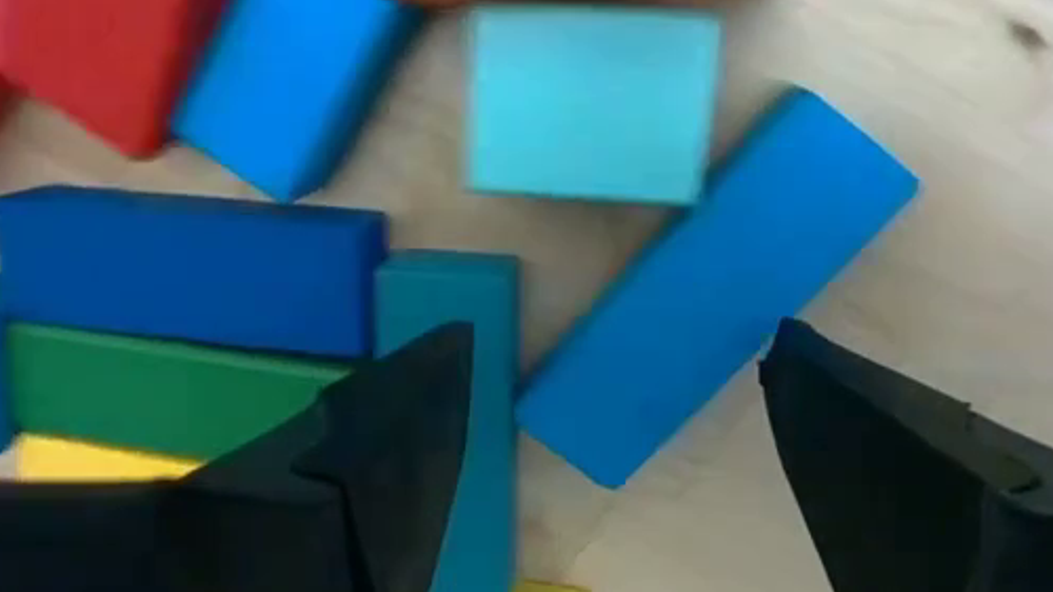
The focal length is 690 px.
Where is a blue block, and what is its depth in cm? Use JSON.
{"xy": [807, 192], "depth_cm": 10.8}
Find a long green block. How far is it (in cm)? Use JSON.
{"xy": [171, 399], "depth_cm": 13.4}
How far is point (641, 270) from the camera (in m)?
0.116
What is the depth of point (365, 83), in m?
0.114
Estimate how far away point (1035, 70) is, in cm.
11.3
